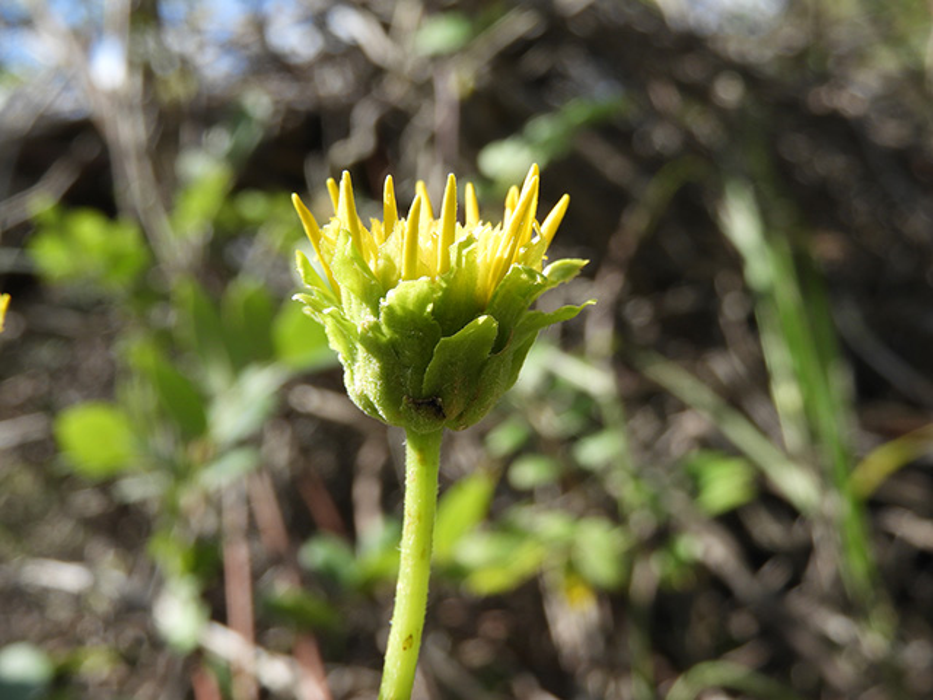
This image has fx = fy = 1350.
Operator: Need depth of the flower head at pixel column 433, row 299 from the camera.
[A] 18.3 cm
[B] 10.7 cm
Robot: [B] 10.7 cm
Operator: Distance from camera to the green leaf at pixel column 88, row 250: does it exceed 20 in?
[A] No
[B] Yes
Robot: [A] No
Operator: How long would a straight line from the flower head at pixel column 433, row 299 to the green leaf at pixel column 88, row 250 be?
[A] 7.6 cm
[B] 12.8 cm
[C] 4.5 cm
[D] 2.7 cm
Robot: [B] 12.8 cm
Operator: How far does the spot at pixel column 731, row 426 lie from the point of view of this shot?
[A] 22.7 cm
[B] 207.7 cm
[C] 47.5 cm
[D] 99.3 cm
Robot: [A] 22.7 cm
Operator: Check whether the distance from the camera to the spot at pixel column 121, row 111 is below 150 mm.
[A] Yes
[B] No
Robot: [B] No
